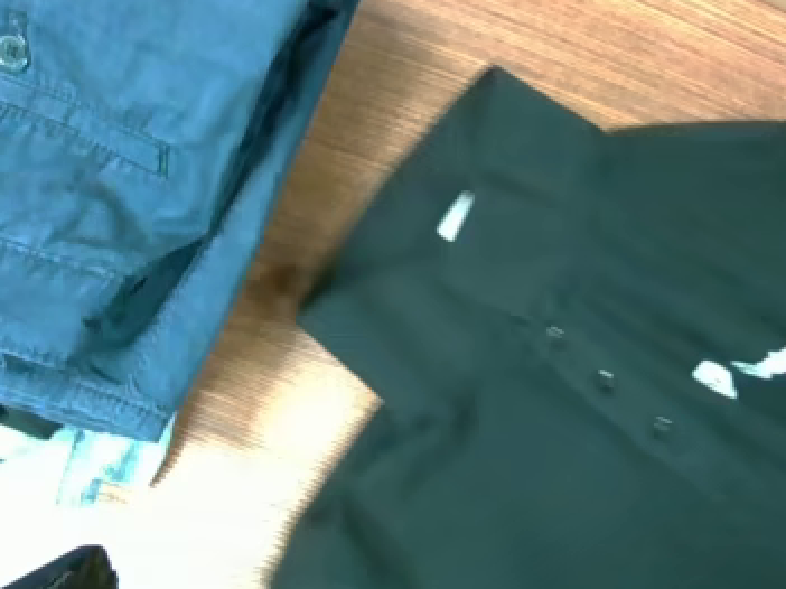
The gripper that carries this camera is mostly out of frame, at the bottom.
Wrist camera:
the white label @ x=453, y=222 sideways correction - Left by 0.011 m.
finger alignment to the dark cloth @ x=39, y=81 - Left by 0.171 m / up by 0.034 m.
fingers to the black cloth @ x=581, y=518 forward along the gripper's pointing direction - 0.221 m.
L/R of the black cloth @ x=581, y=518 w.r.t. gripper - Right.
